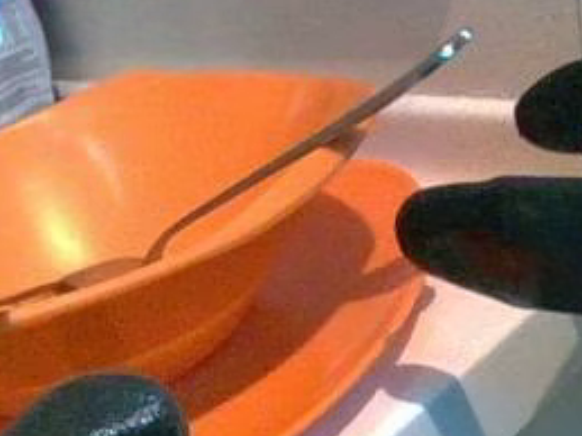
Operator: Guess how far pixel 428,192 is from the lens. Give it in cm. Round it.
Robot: 20 centimeters.
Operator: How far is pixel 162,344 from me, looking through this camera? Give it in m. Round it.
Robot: 0.24 meters.
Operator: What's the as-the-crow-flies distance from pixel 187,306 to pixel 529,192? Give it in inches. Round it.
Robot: 4 inches.
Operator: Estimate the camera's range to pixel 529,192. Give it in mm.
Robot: 172 millimeters.
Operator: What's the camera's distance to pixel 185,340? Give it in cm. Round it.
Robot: 25 centimeters.
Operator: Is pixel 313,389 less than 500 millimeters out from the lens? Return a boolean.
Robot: True
